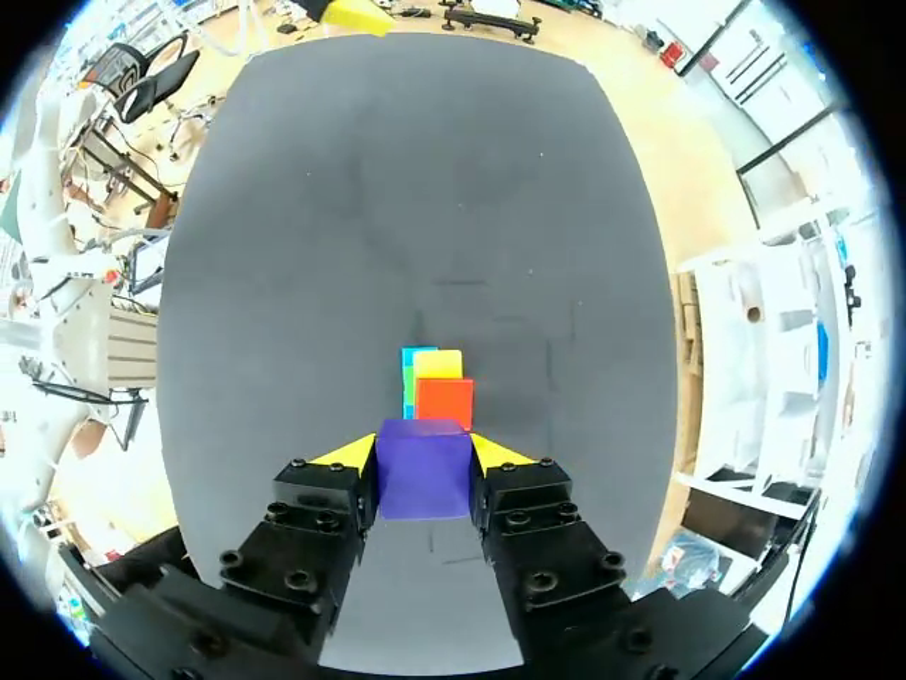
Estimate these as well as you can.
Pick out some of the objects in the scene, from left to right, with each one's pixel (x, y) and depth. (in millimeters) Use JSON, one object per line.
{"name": "green block", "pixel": [408, 371], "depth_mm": 240}
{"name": "yellow cube", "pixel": [443, 363], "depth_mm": 193}
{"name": "red cube", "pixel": [445, 398], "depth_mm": 187}

